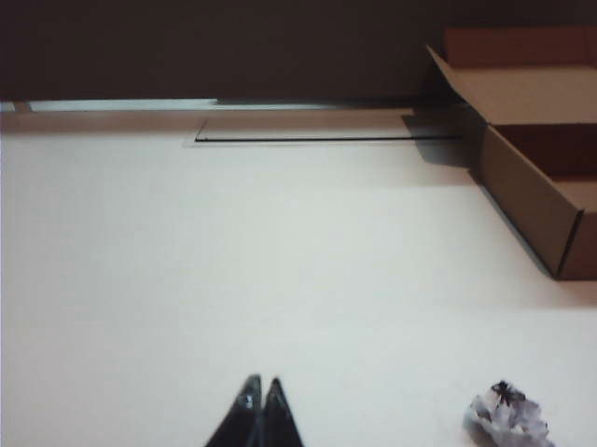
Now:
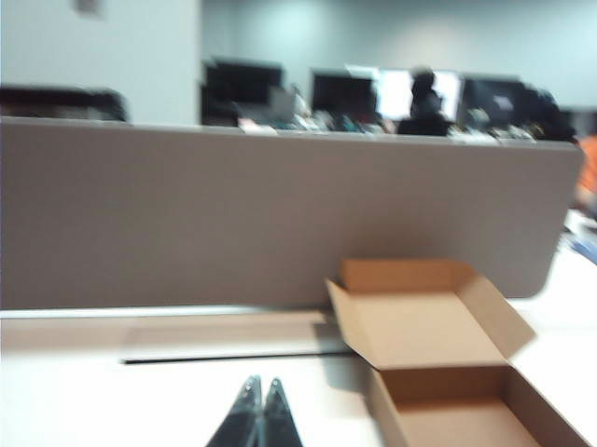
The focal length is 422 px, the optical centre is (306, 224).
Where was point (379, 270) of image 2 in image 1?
[491, 40]
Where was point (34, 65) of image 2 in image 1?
out of view
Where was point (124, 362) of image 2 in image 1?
[192, 141]
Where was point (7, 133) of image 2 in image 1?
out of view
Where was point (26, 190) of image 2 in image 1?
out of view
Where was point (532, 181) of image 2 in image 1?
out of view
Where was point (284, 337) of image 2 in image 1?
[369, 126]
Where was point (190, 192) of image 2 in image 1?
out of view
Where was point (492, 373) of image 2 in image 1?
out of view
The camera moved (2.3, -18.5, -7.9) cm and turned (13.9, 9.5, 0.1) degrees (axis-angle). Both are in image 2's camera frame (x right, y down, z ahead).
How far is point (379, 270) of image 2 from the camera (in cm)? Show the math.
Match in image 1: (491, 40)
Lens distortion: small
Corrected for the turn = (491, 40) rotated by (-13.9, -9.5, -0.1) degrees = (403, 158)
Parallax in y = 158 − 270 = -112 px
Pixels from centre = 158 − 224 = -66 px
Depth = (focal length × move down − pixels from centre × move ahead) ÷ parallax = (422 × (-18.5) − (-66) × (-7.9)) ÷ (-112) = (-7807 − 521.4) ÷ (-112) = -8328.4 ÷ (-112) = 74.4 cm
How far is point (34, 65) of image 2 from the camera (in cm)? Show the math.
Match in image 1: out of view, so can't triangulate
Depth ≈ 178.5 cm
